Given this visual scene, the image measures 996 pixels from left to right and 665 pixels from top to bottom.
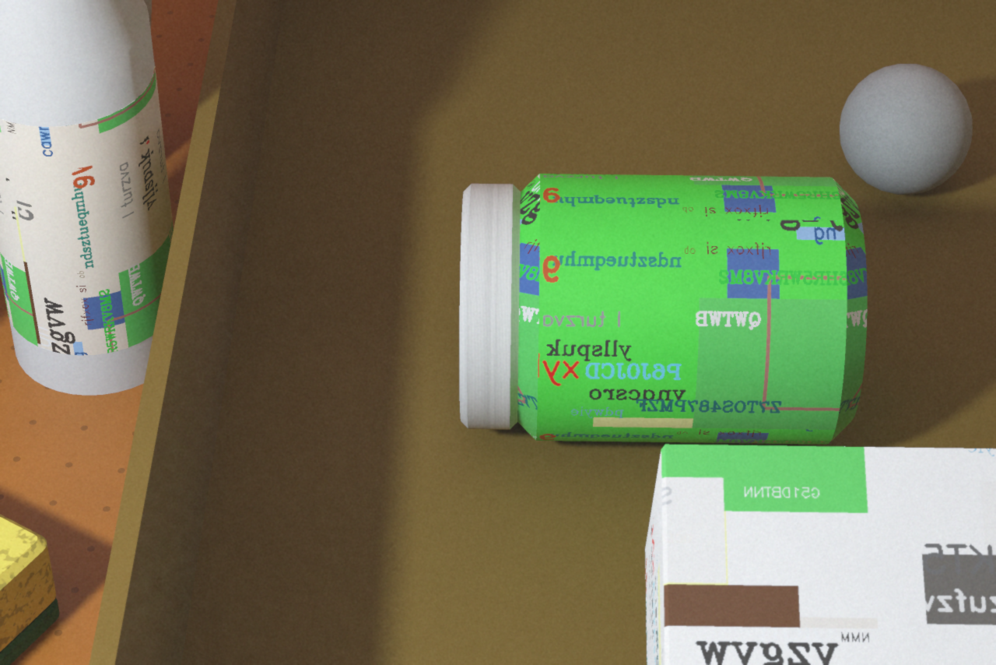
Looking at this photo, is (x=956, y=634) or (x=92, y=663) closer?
(x=956, y=634)

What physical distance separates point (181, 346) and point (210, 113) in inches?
3.31

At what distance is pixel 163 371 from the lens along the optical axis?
20.94 inches

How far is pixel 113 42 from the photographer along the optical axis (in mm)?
570

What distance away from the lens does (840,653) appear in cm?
43.2

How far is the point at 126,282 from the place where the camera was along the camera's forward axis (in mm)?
614

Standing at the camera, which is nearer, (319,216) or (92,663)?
(92,663)

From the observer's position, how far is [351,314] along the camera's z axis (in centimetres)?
65.8

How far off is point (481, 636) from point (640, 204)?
11.7cm

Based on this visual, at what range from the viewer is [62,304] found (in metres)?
0.61

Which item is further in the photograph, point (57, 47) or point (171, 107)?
point (171, 107)

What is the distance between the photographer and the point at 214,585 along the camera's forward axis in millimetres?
578

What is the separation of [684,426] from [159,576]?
145 millimetres

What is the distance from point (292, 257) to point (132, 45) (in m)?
0.12

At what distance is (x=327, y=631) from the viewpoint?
0.57m

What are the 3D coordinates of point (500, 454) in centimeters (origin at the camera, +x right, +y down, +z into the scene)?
(0.1, 3.3, 61.5)

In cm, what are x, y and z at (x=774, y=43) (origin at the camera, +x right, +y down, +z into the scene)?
(9.3, -9.7, 76.3)
